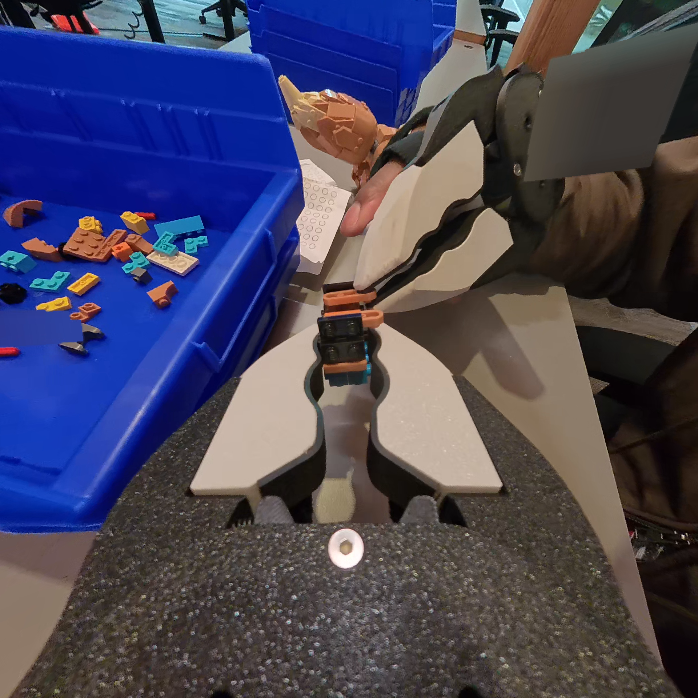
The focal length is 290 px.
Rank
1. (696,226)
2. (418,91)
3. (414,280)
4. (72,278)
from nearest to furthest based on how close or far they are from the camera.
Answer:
1. (414,280)
2. (72,278)
3. (696,226)
4. (418,91)

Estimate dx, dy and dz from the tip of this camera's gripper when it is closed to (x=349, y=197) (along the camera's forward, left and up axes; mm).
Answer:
(138, -1, 137)

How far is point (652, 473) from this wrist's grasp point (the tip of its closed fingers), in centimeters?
27.4

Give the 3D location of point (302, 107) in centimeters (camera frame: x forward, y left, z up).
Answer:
(26.0, 4.1, 21.4)

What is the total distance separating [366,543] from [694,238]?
0.387m

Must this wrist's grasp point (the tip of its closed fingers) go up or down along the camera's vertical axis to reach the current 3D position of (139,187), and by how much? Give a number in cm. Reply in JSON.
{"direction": "up", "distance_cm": 11.0}

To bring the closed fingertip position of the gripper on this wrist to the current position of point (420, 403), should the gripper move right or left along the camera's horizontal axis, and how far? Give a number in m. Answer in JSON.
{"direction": "right", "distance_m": 0.021}

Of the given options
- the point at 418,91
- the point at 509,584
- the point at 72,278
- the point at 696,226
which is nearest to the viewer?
the point at 509,584

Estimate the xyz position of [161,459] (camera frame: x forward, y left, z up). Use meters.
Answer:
(0.069, 0.044, -0.026)

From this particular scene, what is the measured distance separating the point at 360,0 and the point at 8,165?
511 millimetres

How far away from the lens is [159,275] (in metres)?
0.202

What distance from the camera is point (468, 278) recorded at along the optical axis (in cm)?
14.5

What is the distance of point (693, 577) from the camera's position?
183 mm

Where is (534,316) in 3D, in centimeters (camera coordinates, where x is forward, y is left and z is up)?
(28.8, -18.2, 3.2)

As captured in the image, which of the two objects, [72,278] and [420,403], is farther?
[72,278]

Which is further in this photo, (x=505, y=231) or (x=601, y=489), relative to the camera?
(x=601, y=489)

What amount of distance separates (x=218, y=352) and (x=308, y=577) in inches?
4.25

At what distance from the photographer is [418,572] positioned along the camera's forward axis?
4.7cm

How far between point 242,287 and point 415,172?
0.094 m

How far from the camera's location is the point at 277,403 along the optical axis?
8.5cm

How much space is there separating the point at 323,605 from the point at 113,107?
26.9 centimetres

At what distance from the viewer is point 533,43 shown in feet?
3.506

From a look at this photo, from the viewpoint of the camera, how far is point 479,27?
121.5 cm

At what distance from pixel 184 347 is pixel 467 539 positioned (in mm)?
110

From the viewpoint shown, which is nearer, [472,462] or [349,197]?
[472,462]

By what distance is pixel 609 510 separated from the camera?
0.199 metres

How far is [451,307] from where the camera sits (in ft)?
0.924
